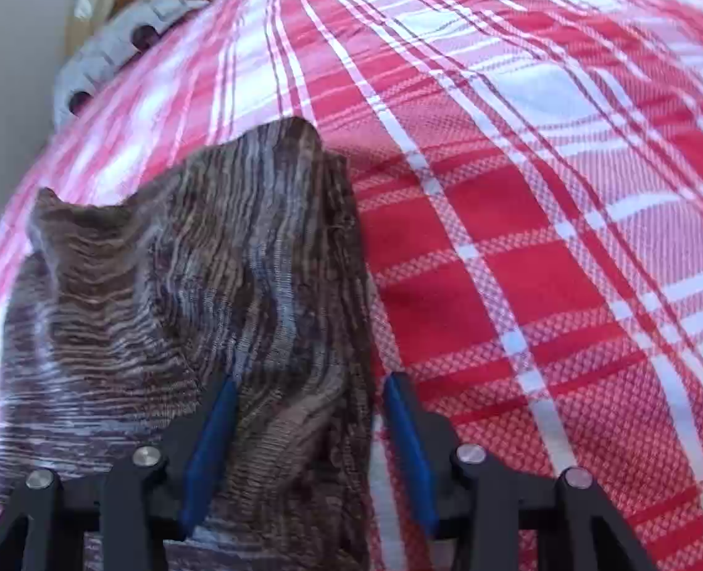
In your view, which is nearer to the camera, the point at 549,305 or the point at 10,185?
the point at 549,305

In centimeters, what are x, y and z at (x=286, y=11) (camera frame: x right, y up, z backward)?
(-8.0, 38.6, -42.5)

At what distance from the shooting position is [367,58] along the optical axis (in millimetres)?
252

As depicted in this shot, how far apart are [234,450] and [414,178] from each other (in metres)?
0.13

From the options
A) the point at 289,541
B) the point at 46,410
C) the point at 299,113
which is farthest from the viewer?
the point at 299,113

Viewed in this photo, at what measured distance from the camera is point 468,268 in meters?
0.13

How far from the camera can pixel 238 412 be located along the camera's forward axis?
10.6cm

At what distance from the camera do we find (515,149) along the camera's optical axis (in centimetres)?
15.6

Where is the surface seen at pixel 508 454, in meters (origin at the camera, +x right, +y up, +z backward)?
(0.047, -0.049, -0.097)

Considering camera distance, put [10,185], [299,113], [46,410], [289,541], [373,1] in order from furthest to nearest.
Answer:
[10,185], [373,1], [299,113], [46,410], [289,541]

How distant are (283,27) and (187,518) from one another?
48.6 cm

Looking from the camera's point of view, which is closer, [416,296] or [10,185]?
[416,296]

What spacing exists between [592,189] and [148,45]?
3.700ft

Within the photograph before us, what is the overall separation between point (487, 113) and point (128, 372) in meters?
0.21

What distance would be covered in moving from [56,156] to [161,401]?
790 millimetres

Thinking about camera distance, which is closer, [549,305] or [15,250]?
[549,305]

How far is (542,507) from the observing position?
66 mm

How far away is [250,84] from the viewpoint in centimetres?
30.7

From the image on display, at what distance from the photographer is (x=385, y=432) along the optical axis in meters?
0.11

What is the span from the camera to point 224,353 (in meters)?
0.12

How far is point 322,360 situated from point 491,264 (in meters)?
0.07

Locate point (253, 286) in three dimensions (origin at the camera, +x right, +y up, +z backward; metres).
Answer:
(-0.034, 0.000, -0.131)

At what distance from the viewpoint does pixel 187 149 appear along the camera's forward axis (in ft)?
0.92
